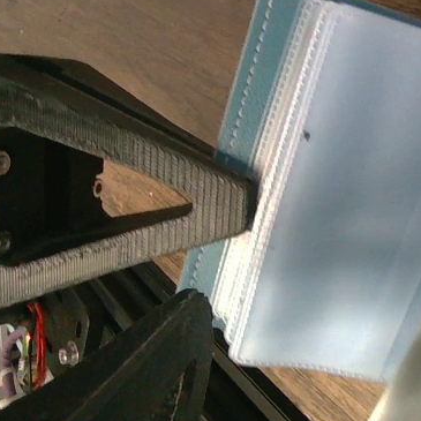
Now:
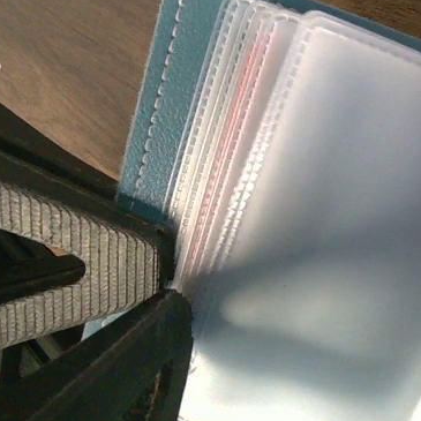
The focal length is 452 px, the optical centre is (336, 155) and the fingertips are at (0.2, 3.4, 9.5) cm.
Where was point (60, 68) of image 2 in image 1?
[152, 86]
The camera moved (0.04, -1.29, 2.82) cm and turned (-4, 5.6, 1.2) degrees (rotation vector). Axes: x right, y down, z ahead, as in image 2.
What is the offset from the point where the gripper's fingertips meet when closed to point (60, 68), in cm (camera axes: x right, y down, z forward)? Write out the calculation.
Same point in image 1: (152, 86)
Lens distortion: too large to triangulate
Depth ≈ 20.3 cm
Right of the camera ≈ -12.6 cm
Down from the camera ≈ -4.0 cm
Offset = (right, down, depth) - fingertips = (-12.6, -4.0, 20.3) - (0.2, 3.4, 9.5) = (-12.8, -7.4, 10.8) cm
Would closing now pinch that exact spot? no
